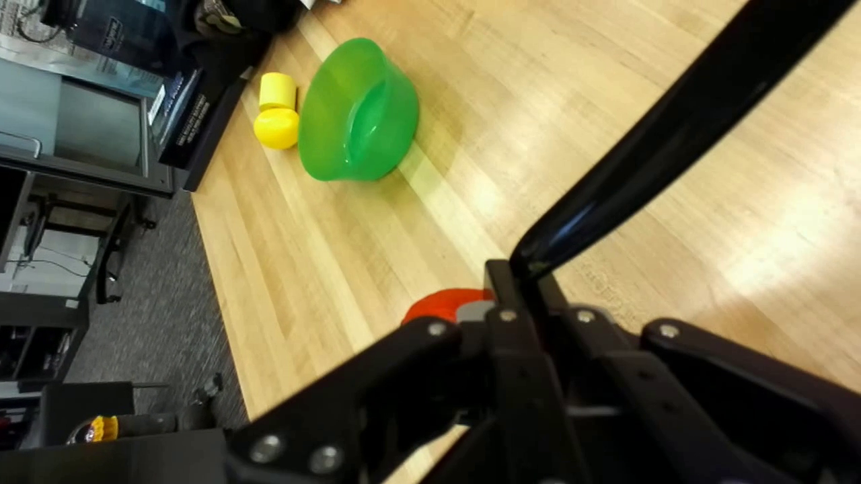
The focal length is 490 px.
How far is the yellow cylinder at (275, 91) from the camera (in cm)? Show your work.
Real span: about 3.7 cm
Edges: (260, 91), (296, 91)
Span in pixels = 296 - 260 = 36 px
Depth = focal length * real span / span in pixels = 490 * 3.7 / 36 = 50.4 cm
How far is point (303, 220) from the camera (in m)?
0.504
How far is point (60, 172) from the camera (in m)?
3.400
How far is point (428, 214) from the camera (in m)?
0.379
